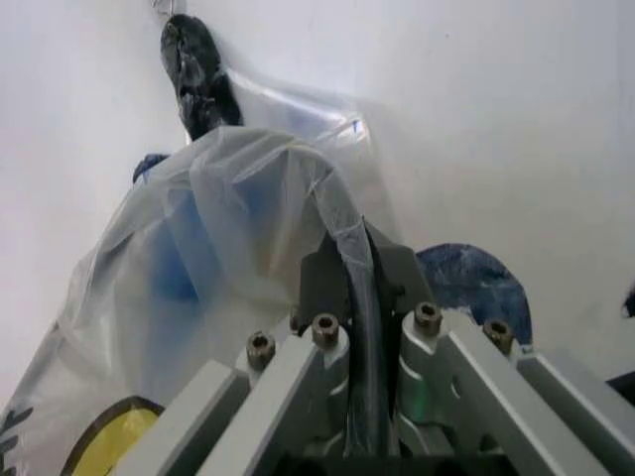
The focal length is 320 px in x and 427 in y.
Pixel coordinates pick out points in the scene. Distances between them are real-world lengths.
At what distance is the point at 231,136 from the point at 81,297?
0.104 m

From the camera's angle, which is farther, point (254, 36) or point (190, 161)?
point (254, 36)

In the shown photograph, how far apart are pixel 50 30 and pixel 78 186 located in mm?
135

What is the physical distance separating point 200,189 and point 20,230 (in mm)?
453

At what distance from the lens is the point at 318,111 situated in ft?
1.098

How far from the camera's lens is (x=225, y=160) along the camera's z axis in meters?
0.140

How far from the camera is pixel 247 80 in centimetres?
34.3

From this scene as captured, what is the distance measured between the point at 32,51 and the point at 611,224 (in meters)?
0.678

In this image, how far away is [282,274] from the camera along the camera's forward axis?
0.498 feet

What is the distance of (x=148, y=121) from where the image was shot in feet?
1.221

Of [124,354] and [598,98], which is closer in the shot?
[124,354]

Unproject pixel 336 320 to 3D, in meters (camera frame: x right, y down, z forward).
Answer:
(0.005, 0.015, 0.078)

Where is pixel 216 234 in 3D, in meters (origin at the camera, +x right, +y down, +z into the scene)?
(-0.046, -0.002, 0.153)

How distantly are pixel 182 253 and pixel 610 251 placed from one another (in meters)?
0.487

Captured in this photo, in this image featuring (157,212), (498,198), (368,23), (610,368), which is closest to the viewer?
(157,212)

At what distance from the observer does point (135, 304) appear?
16.9 cm

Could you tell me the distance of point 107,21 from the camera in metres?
0.337

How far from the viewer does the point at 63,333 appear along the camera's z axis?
0.177 metres

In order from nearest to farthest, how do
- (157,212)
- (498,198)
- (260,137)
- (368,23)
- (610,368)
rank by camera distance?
(260,137) → (157,212) → (368,23) → (498,198) → (610,368)

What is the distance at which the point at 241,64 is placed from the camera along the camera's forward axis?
0.343m

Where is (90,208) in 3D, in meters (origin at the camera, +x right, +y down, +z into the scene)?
(-0.291, -0.030, 0.417)

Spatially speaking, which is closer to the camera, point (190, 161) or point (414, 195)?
point (190, 161)

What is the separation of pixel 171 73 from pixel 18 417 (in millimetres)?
260
